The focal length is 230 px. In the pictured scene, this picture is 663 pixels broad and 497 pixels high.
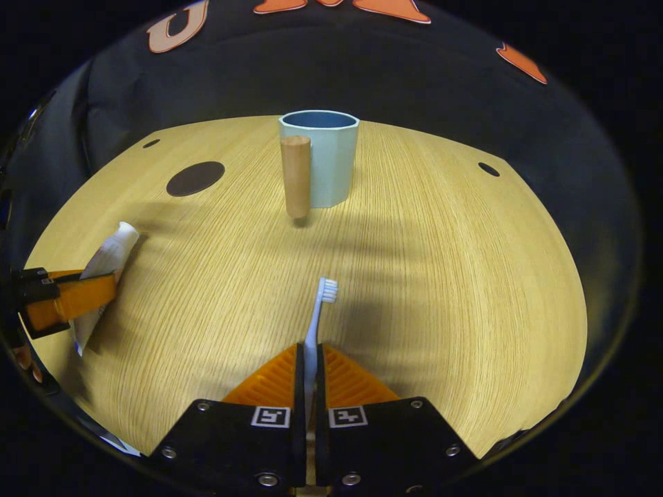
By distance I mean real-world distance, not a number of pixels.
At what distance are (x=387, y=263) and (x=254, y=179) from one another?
20.3 centimetres

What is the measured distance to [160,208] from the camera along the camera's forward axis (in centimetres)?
22.5

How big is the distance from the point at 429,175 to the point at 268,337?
0.327m

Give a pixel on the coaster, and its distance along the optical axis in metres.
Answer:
(196, 178), 0.267 metres

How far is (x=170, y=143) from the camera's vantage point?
0.370m

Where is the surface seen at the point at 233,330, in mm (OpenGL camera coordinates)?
(-73, -71, -144)

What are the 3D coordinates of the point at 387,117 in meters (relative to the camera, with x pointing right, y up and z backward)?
(0.145, 0.353, -0.430)

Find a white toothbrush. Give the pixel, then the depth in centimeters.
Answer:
(318, 311), 15.8 centimeters

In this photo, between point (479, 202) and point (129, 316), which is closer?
point (129, 316)

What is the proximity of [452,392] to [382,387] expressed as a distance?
9.8 cm

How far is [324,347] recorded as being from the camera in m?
0.128

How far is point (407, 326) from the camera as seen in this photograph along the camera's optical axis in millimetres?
158

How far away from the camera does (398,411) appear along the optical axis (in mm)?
59

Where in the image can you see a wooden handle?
(295, 176)

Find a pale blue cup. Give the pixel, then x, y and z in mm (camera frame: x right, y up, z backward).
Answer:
[325,159], at (-4, 91, -185)

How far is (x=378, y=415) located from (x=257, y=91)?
645mm

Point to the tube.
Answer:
[107,259]

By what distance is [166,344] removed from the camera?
0.126m

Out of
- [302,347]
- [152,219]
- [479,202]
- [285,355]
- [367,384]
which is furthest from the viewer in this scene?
[479,202]

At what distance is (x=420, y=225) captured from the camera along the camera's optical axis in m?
0.232

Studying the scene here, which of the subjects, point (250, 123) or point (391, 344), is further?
point (250, 123)

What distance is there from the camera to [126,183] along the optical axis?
0.878 feet
